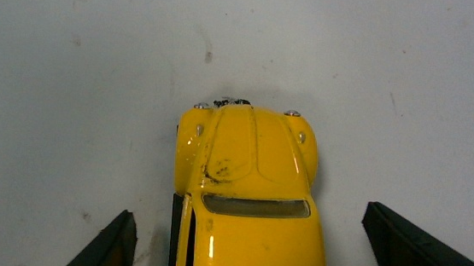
To line the gripper up with the car at (246, 228), it needs to move 0.3 cm to the right.
